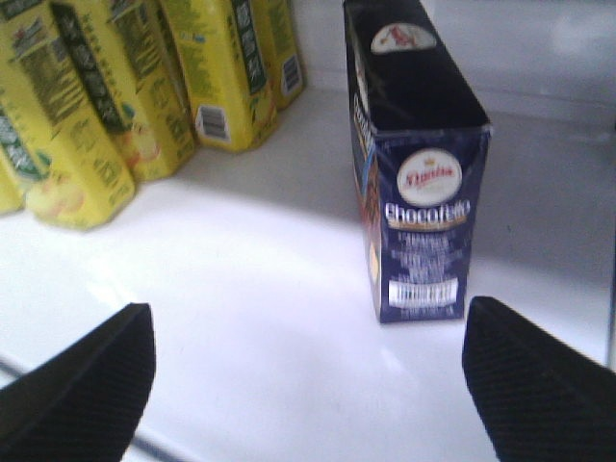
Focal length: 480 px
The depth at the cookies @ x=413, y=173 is 174 mm.
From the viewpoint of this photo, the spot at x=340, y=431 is 209 mm away.
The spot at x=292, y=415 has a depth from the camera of 217 mm.
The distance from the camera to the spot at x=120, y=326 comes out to 100 mm.
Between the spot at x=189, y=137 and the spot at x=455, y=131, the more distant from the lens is the spot at x=189, y=137.
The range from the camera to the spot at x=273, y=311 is 262 mm.
